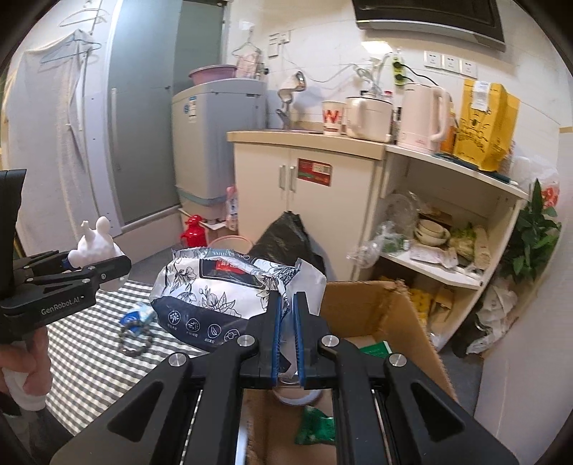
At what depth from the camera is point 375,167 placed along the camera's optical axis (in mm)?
619

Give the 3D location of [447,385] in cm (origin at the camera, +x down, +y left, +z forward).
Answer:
(17.2, -19.0, 16.5)

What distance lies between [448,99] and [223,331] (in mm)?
783

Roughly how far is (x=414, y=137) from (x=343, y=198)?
1.077 feet

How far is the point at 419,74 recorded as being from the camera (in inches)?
24.54

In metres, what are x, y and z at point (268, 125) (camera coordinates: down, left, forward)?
(-0.712, 0.113, 1.246)

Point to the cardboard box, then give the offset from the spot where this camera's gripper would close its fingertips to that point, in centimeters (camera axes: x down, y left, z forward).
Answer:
[404,322], offset (9.3, -18.6, 16.6)

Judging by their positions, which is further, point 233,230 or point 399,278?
point 233,230

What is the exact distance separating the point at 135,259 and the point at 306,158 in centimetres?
134.4

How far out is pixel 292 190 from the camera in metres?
0.866

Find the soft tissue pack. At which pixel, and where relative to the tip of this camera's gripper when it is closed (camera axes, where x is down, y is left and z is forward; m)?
(229, 286), offset (-0.007, 0.038, 0.008)

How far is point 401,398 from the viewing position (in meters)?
0.046

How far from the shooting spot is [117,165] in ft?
3.310

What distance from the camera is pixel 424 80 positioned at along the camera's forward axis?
2.057 ft

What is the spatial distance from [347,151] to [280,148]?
29.6 cm

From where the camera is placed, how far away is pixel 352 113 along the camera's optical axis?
59.7 centimetres

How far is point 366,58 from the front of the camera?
0.756m

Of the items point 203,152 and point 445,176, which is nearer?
point 445,176
